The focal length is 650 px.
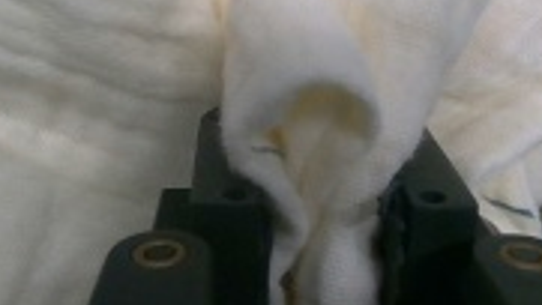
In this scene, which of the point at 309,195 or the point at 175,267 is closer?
the point at 175,267

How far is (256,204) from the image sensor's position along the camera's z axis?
0.082m

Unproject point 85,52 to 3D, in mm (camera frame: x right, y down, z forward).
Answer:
(-28, -15, 98)

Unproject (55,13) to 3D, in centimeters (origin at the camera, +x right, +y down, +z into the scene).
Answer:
(-3.2, -2.0, 9.6)

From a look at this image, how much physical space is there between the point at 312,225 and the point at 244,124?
0.018 m

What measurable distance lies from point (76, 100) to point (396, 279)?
0.178 feet

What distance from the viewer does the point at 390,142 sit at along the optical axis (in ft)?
0.300

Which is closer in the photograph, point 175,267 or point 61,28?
point 175,267

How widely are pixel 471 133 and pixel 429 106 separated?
0.011 metres

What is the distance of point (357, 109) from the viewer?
0.297 ft

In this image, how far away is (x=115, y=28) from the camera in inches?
3.83

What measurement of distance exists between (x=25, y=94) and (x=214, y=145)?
3.0 centimetres

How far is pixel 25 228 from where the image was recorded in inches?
3.83

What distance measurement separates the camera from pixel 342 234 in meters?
0.092

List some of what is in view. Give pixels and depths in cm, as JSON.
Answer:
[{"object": "cream cloth", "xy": [79, 40], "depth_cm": 9.7}]

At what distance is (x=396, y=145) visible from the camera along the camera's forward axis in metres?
0.092

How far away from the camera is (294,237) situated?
0.092 m
